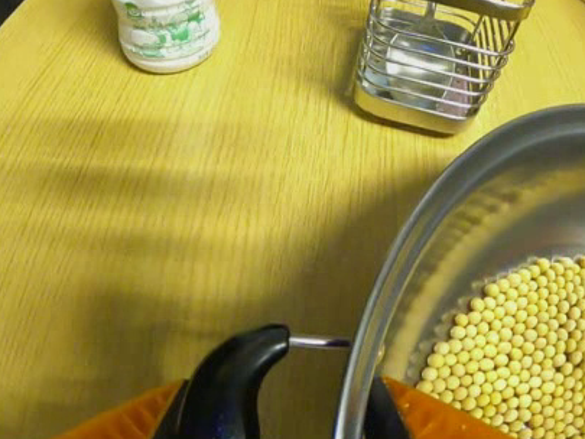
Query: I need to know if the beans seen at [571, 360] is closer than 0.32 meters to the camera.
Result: Yes
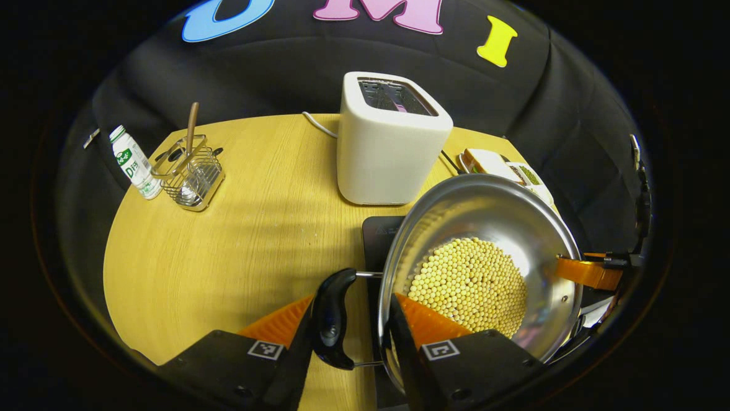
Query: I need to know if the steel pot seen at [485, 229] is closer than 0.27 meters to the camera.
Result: Yes
